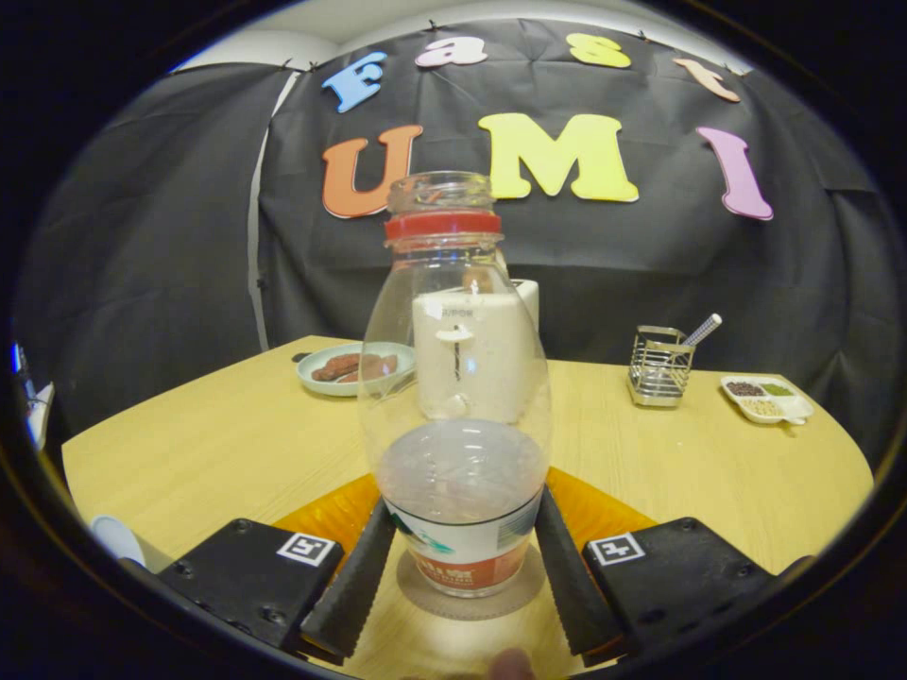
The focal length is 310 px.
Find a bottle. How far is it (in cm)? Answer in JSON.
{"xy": [453, 409], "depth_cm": 8.5}
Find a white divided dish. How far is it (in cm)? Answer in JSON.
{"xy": [378, 348], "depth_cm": 9.1}
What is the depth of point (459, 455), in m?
0.087
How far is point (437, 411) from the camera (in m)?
0.086
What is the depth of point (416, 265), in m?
0.088
